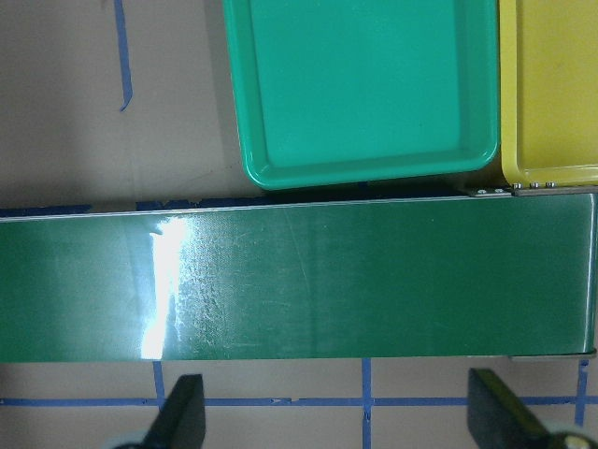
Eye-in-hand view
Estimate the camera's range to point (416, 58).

approx. 16.9 in

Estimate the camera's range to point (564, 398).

approx. 19.0 in

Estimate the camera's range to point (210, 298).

approx. 16.5 in

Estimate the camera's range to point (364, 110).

approx. 17.4 in

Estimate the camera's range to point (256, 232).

approx. 15.8 in

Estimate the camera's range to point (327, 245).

approx. 15.7 in

